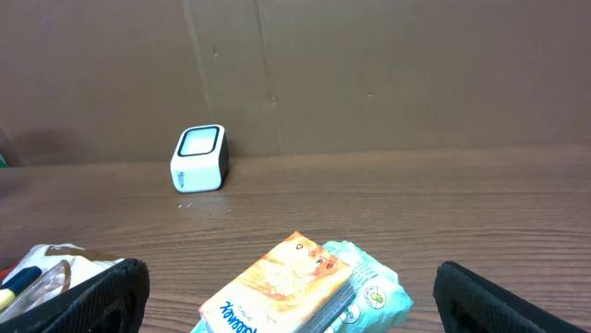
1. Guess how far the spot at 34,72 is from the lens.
697 mm
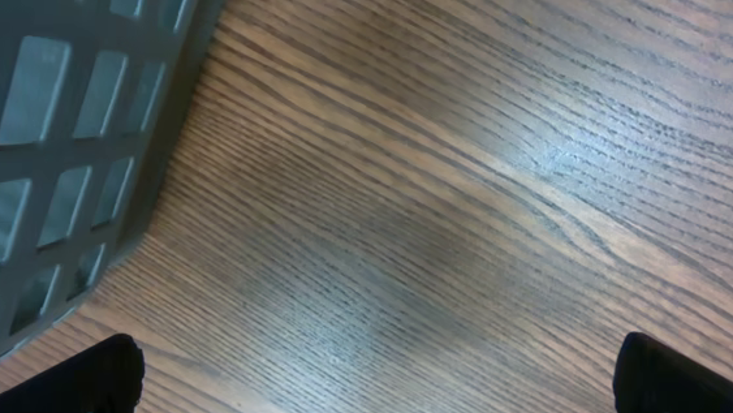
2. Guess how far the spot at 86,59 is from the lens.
112 mm
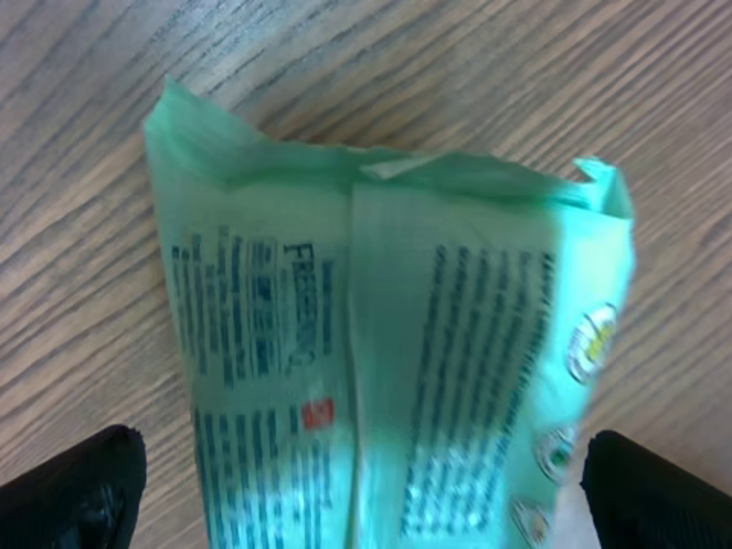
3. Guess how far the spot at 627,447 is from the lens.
82 mm
